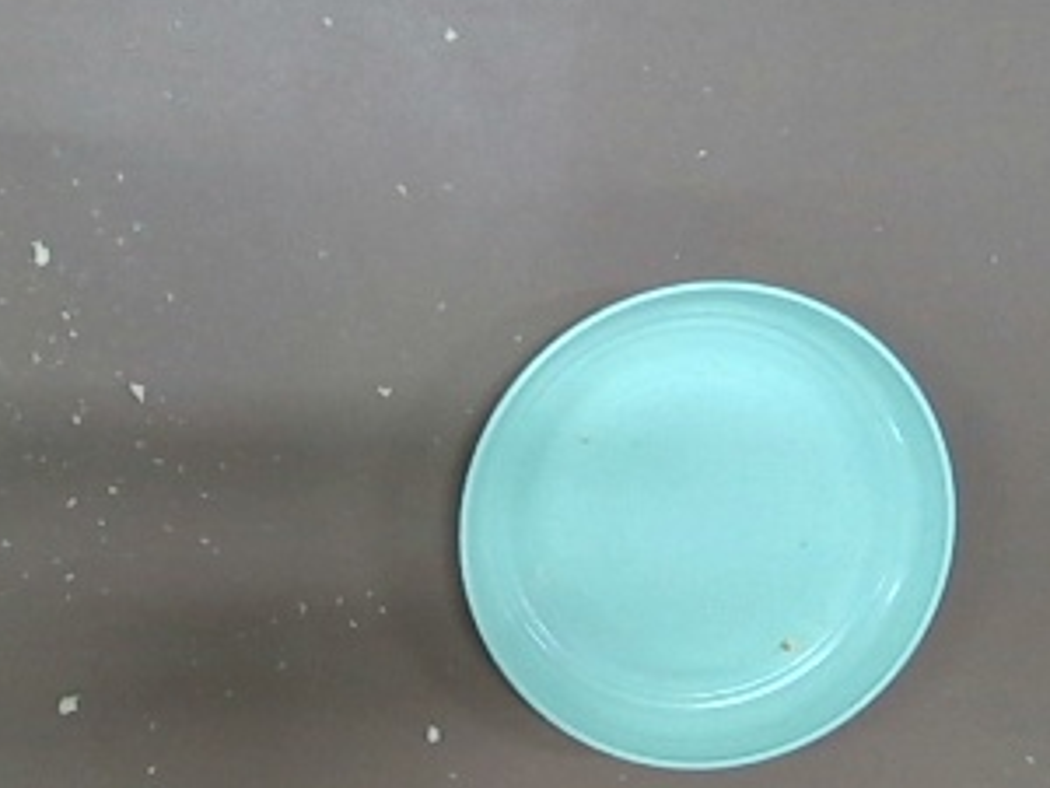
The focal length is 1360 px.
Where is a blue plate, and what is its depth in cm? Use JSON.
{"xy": [708, 495], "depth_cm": 55.5}
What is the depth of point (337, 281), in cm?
54.0
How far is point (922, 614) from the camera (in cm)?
55.5
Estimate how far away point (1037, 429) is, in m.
0.561
